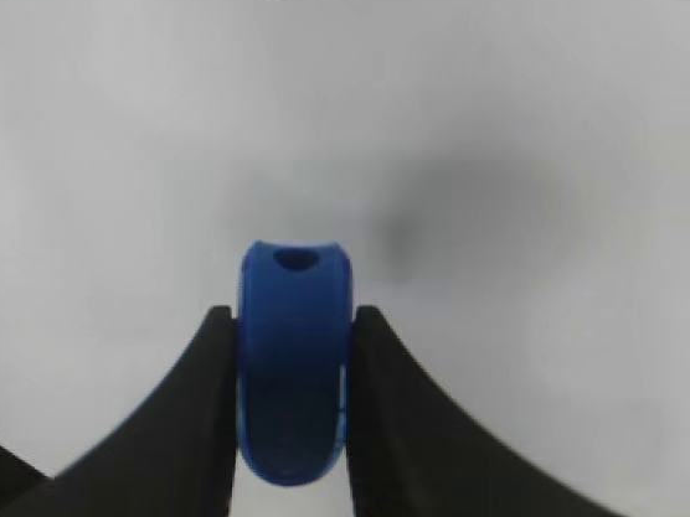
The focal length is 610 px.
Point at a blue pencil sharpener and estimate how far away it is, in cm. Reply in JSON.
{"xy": [289, 277], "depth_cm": 10.6}
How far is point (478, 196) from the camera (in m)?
0.145
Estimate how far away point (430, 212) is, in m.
0.148
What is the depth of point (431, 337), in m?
0.161
